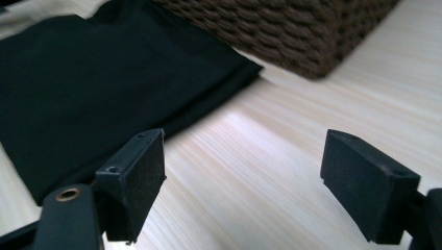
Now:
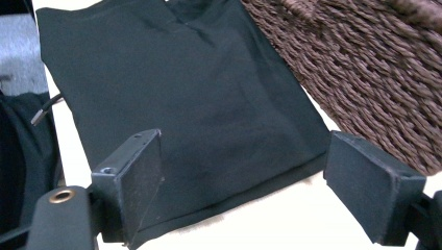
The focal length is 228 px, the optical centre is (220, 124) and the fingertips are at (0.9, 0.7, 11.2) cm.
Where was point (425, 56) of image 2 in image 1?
out of view
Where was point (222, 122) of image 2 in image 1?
[137, 70]
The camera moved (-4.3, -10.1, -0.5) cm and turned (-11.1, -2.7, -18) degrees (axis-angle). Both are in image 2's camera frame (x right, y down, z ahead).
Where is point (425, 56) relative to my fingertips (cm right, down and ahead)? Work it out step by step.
Same point in image 1: out of view, so can't triangulate
Depth by eye ≈ 13.3 cm
Right of the camera = (x − centre x) × depth ÷ focal length = (425 − 220) × 13.3 ÷ 228 = 12.0 cm
Down from the camera = (y − centre y) × depth ÷ focal length = (56 − 124) × 13.3 ÷ 228 = -4.0 cm
From the fingertips = (right, down, depth) − fingertips = (12.0, -4.0, 13.3) − (0.9, 0.7, 11.2) = (11.1, -4.7, 2.1) cm
Between the fingers? no
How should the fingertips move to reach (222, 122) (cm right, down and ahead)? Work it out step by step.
Same point in image 1: (137, 70)
Lens distortion: small
Without the rotation = (137, 70) rotated by (11.1, 2.7, 18) degrees = (172, -1)
Parallax in y = -1 − 122 = -123 px
Pixels from centre = -1 − 124 = -125 px
Depth = (focal length × move down − pixels from centre × move ahead) ÷ parallax = (228 × (-10.1) − (-125) × (-0.5)) ÷ (-123) = (-2302.8 − 62.5) ÷ (-123) = -2365.3 ÷ (-123) = 19.2 cm
Right of the camera = (x − centre x) × depth ÷ focal length = (222 − 220) × 19.2 ÷ 228 = 0.2 cm
Down from the camera = (y − centre y) × depth ÷ focal length = (122 − 124) × 19.2 ÷ 228 = -0.2 cm
From the fingertips = (right, down, depth) − fingertips = (0.2, -0.2, 19.2) − (0.9, 0.7, 11.2) = (-0.7, -0.9, 8.0) cm
Between the fingers? no
